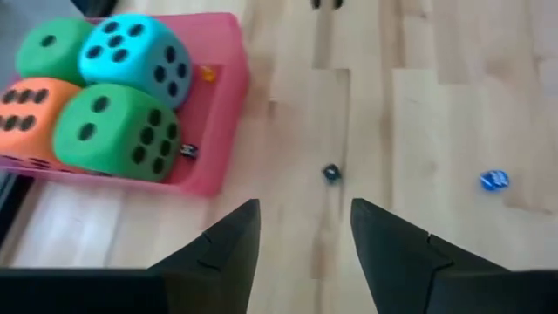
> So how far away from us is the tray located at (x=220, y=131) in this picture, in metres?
0.259
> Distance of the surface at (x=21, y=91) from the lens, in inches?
10.7
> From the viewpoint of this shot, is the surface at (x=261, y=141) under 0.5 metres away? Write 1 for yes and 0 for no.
1
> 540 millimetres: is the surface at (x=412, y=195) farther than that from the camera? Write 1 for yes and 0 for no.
0
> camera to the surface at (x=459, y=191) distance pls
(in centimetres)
24.3
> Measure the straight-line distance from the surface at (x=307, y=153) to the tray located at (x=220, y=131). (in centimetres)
8.8
